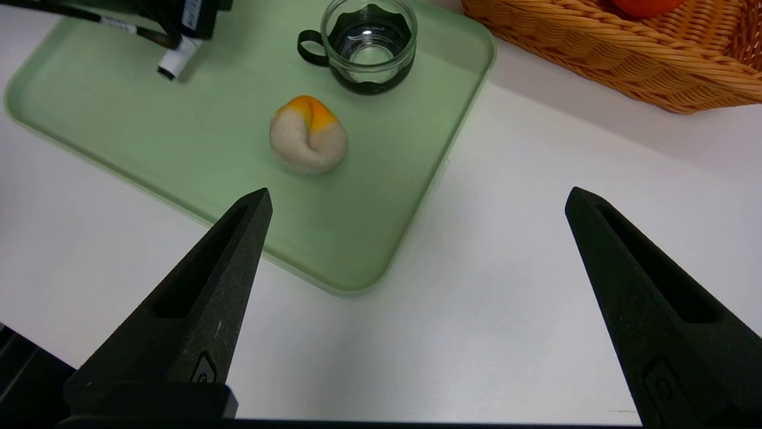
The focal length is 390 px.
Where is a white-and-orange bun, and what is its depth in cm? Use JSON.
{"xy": [308, 134], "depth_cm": 29.5}
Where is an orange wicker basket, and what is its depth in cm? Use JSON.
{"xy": [678, 58], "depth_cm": 25.0}
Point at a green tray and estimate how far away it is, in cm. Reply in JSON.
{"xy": [173, 134], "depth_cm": 33.9}
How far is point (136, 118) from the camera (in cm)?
34.4
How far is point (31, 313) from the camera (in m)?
0.305
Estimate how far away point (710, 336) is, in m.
0.066
